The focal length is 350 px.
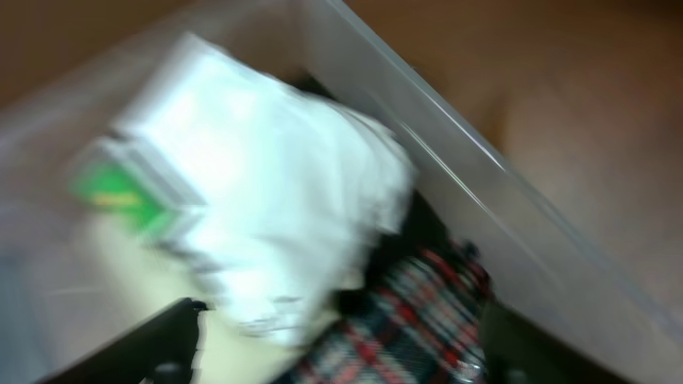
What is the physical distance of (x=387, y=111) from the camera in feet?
0.855

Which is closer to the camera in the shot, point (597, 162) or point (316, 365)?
point (316, 365)

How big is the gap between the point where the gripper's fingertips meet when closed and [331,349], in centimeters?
14.2

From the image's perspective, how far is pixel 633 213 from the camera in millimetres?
318

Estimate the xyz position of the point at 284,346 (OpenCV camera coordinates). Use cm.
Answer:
(-3.5, 9.0, 20.2)

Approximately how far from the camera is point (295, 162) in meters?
0.237

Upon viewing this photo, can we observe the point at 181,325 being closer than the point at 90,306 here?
Yes

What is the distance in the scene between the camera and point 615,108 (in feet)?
1.164

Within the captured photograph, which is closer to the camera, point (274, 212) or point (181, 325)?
point (181, 325)

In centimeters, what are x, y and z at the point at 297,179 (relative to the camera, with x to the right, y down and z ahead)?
(-3.1, -0.9, 23.4)

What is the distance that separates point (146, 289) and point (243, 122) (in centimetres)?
13.4

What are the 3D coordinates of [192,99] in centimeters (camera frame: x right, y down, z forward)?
(-10.5, -6.5, 24.0)

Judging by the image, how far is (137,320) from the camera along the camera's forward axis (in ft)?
0.781

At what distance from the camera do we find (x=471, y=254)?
0.253 m

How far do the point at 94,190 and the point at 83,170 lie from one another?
0.016m

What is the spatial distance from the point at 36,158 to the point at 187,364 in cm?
24.5

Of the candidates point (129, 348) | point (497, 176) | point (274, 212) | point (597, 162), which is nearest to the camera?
point (129, 348)

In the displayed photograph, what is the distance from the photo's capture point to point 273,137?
0.243 metres

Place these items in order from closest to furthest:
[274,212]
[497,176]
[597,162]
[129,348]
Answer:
[129,348] < [497,176] < [274,212] < [597,162]

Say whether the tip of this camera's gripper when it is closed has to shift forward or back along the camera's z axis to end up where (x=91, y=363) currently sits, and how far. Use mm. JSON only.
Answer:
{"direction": "back", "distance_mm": 34}

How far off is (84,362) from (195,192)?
17.9 cm

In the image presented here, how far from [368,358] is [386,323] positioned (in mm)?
24

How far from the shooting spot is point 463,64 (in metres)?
0.381

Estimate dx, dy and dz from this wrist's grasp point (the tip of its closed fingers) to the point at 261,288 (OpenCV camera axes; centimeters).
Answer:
(-4.9, 2.5, 11.5)

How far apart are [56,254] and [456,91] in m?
0.378

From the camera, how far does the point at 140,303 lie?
0.238 metres

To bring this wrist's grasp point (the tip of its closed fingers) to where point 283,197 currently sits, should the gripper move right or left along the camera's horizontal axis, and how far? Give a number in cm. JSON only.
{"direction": "left", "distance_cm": 3.9}
